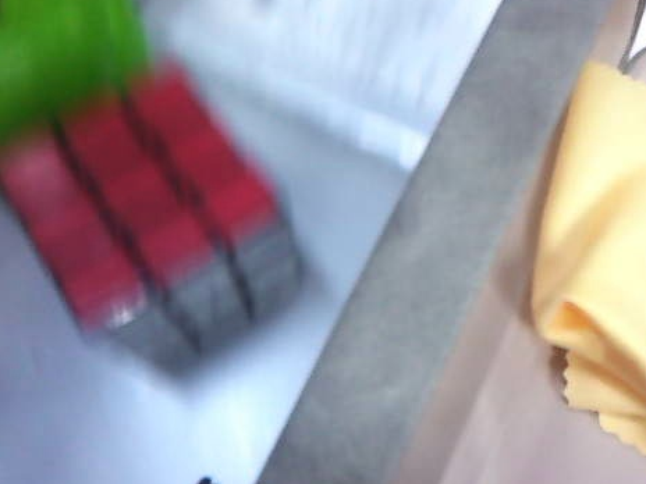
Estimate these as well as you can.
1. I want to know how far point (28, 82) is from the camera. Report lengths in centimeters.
17.3 centimeters
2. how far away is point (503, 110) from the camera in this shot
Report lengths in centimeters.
10.5 centimeters
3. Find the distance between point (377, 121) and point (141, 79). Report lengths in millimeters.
82 millimeters
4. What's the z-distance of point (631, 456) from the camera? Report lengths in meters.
0.129 meters
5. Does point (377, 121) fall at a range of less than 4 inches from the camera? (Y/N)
N
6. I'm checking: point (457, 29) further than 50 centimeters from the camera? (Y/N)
N
